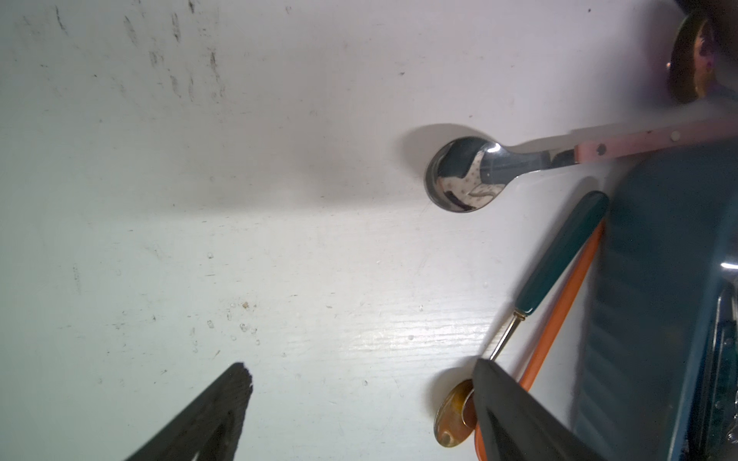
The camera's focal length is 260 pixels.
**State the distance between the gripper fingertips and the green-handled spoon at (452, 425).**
132 mm.

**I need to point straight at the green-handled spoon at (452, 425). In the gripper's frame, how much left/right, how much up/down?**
Right 61 mm, down 110 mm.

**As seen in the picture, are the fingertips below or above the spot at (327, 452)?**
Above.

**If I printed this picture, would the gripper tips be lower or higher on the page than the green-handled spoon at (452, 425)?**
Higher.

